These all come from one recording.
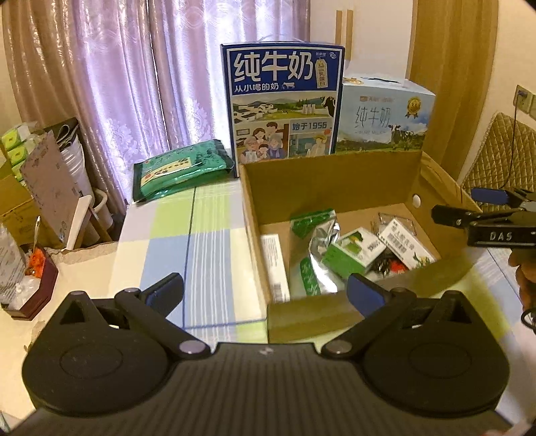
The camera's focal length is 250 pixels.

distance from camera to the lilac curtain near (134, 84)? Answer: About 1083 mm.
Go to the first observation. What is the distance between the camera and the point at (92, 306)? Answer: About 70 mm.
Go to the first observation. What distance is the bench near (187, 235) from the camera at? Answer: About 425 mm.
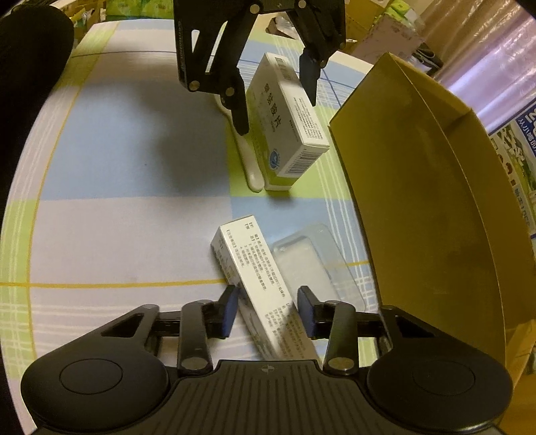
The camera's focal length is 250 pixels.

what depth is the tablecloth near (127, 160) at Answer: About 183 mm.
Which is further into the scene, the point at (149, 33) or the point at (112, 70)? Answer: The point at (149, 33).
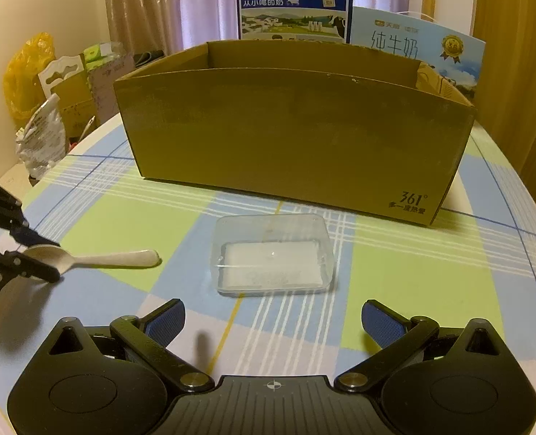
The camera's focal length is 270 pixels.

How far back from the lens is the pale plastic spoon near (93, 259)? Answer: About 210 mm.
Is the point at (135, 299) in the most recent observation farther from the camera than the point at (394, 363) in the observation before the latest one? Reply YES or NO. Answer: YES.
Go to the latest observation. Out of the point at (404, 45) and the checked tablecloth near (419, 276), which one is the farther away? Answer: The point at (404, 45).
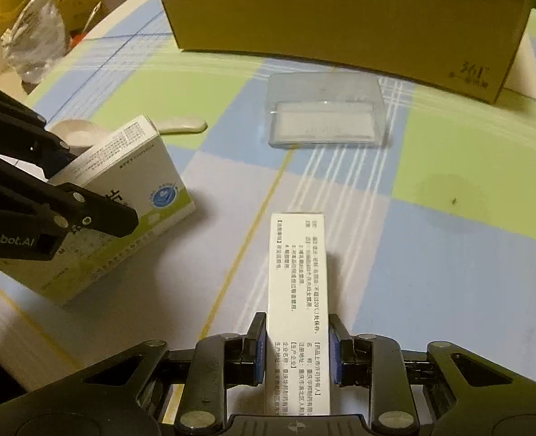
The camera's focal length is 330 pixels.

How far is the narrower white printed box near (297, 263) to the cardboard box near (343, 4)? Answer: About 223 mm.
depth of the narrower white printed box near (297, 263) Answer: About 135 mm.
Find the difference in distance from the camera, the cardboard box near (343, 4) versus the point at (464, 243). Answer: About 47 mm.
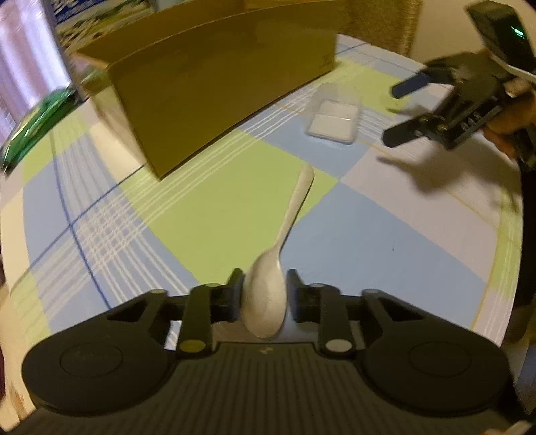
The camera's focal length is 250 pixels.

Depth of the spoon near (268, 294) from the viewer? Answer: About 150 mm.
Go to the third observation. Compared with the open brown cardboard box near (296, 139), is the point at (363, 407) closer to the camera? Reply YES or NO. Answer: YES.
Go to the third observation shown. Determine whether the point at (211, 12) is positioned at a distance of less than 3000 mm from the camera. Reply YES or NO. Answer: YES.
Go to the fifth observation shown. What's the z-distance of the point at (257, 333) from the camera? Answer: About 141 mm.
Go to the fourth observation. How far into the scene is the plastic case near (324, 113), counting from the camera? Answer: About 259 mm.
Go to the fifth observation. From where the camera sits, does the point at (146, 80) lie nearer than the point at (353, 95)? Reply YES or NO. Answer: YES.
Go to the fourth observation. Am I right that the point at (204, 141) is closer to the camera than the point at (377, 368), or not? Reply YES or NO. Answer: NO.
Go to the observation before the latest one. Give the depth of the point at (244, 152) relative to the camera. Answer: About 248 mm.
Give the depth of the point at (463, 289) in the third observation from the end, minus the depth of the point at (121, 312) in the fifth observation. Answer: 109 mm.
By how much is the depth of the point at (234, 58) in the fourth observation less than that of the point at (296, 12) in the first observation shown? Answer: 674 mm.
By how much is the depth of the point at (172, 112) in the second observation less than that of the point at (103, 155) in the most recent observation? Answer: 55 mm.
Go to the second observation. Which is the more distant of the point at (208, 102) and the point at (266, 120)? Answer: The point at (208, 102).
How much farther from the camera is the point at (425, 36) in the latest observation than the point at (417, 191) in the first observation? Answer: 202 mm.
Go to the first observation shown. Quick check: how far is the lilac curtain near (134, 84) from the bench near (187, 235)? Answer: About 1147 mm.
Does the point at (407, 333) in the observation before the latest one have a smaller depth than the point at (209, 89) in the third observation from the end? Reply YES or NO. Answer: YES.
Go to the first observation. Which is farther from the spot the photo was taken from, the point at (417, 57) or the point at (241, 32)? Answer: The point at (241, 32).
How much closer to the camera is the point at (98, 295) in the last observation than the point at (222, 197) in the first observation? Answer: 325 mm.
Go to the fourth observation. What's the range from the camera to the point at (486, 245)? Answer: About 183 mm.
